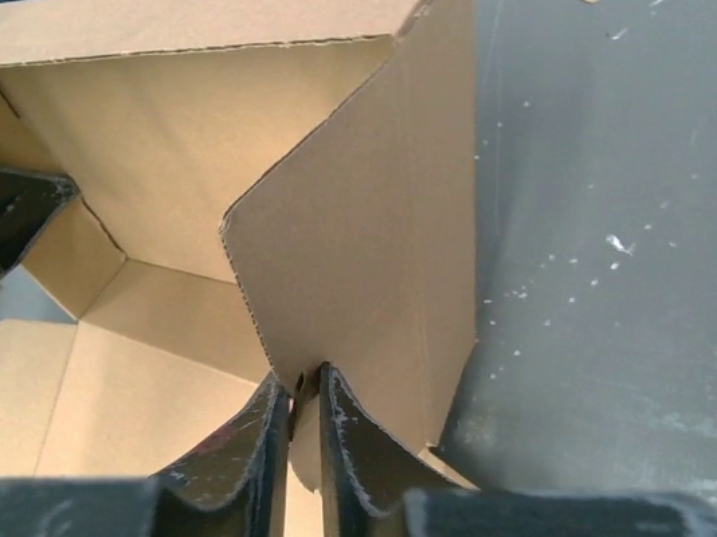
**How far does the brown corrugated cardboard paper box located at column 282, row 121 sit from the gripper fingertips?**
4.2 inches.

